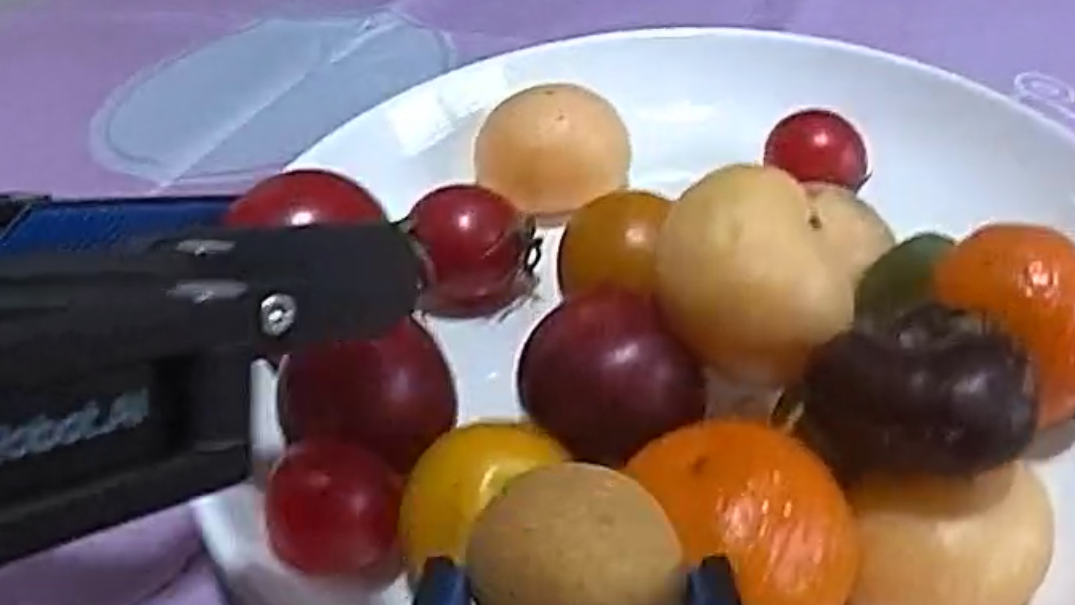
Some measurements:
- A curtain drawn across the picture starting from the right side would cover which first, the red tomato @ (332,495) or the small tan fruit @ (555,146)?
= the small tan fruit
- If a flash went off at the camera, which object would its light reach last, the small tan fruit @ (555,146) or the red tomato @ (332,495)?
= the small tan fruit
- To push the red tomato @ (332,495) toward the small tan fruit @ (555,146), should I put my hand on the right or left side of the red tomato @ (332,495), as seen from the camera?
= left
- Which would a tape measure from the camera show a smaller reading for, the red tomato @ (332,495) or the small tan fruit @ (555,146)?
= the red tomato
